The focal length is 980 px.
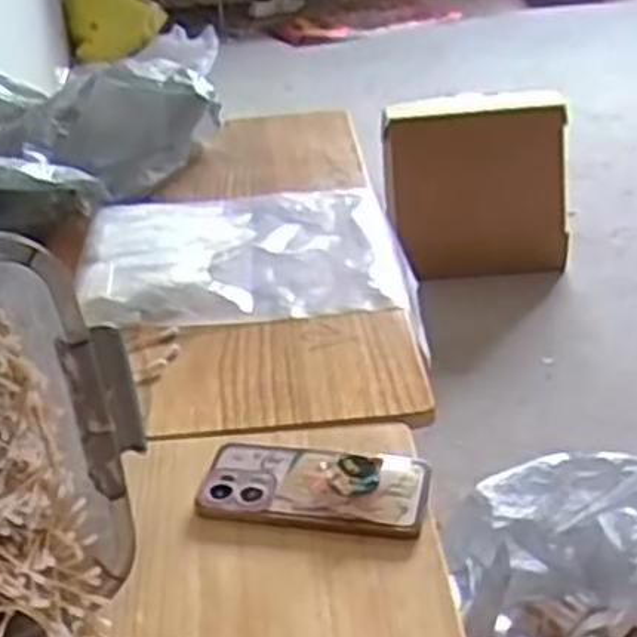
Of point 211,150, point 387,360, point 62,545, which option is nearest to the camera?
point 62,545

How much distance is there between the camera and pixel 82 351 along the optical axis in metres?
0.57

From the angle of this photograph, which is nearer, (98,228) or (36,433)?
(36,433)

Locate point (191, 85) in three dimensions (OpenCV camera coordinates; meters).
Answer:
(-0.169, -0.310, 1.323)

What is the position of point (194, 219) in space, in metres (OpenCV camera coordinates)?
(-0.146, -0.116, 1.162)

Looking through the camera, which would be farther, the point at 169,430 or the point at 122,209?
the point at 122,209

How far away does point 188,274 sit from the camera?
1.02 metres

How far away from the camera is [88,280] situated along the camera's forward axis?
1.03m

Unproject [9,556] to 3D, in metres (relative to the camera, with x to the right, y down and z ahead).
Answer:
(-0.193, 0.148, 0.604)

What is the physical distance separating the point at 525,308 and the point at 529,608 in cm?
107.9

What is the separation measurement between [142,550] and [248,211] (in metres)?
0.61

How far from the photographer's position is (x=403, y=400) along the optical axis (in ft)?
2.67

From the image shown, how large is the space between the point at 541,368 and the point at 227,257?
0.98 m

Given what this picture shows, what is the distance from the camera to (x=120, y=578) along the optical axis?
625mm

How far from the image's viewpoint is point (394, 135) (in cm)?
205.3

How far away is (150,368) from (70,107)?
1.743ft

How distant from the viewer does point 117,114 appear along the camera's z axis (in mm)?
1308

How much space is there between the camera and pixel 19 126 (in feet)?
4.01

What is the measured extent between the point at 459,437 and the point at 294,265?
717mm

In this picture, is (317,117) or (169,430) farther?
(317,117)

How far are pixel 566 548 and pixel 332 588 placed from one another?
0.56 metres

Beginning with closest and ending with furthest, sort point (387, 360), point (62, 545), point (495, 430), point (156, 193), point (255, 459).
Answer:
point (62, 545), point (255, 459), point (387, 360), point (156, 193), point (495, 430)

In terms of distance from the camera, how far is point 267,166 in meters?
1.38
